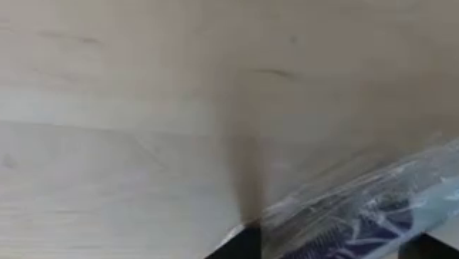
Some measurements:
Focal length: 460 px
What side-to-side motion aligns the claw with the stray wrapped toothbrush at 454,187, in m? Format: JSON Positive means left.
Answer:
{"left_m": -0.024}
The stray wrapped toothbrush at 454,187 — depth, in m? Format: JSON
Answer:
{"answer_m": 0.094}
